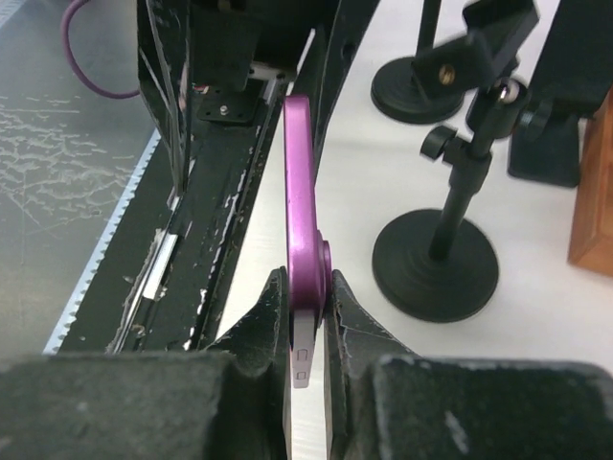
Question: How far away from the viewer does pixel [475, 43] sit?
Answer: 174mm

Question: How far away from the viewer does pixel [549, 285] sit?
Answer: 362mm

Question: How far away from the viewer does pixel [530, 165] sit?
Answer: 426mm

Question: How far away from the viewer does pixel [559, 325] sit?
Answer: 341mm

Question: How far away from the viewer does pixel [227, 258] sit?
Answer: 403mm

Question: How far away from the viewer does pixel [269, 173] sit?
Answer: 457mm

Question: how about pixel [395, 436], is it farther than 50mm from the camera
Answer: no

